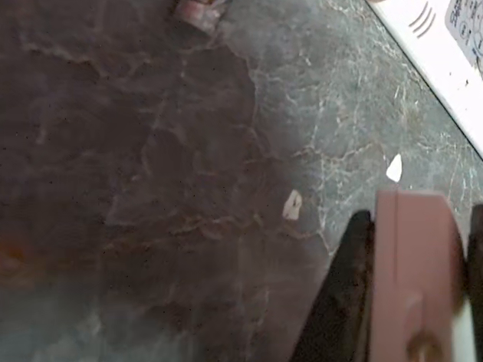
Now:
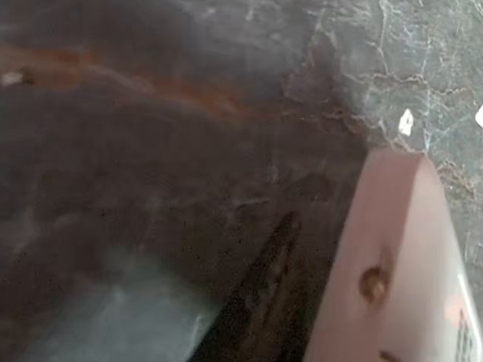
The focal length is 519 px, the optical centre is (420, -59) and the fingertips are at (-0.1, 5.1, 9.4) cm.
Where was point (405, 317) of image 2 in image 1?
out of view
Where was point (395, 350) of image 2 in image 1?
out of view
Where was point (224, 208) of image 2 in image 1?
out of view
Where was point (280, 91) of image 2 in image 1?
[99, 221]
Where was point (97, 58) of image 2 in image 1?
out of view
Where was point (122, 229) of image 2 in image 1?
out of view
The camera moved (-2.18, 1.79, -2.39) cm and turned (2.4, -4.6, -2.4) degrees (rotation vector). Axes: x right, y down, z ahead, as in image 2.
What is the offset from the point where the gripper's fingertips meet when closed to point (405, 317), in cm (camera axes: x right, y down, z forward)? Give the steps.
Match in image 1: out of view, so can't triangulate
Estimated depth ≈ 8.2 cm
Right of the camera ≈ -0.2 cm
Down from the camera ≈ 5.6 cm
Offset = (right, down, depth) - fingertips = (-0.2, 5.6, 8.2) - (-0.1, 5.1, 9.4) = (-0.1, 0.5, -1.2) cm
Would closing now pinch that exact spot? yes
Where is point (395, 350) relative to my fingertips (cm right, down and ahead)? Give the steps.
Match in image 1: out of view, so can't triangulate
Estimated depth ≈ 7.8 cm
Right of the camera ≈ -0.4 cm
Down from the camera ≈ 5.7 cm
Offset = (right, down, depth) - fingertips = (-0.4, 5.7, 7.8) - (-0.1, 5.1, 9.4) = (-0.3, 0.6, -1.6) cm
Would closing now pinch that exact spot? yes
